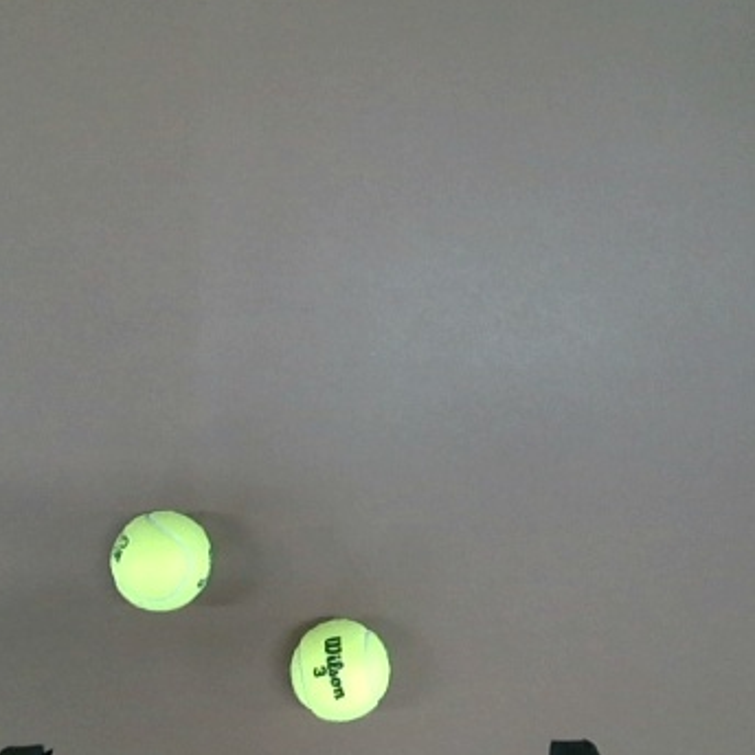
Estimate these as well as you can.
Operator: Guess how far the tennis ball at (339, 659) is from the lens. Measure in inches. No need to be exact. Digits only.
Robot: 22
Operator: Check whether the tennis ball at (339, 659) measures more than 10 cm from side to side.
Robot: No
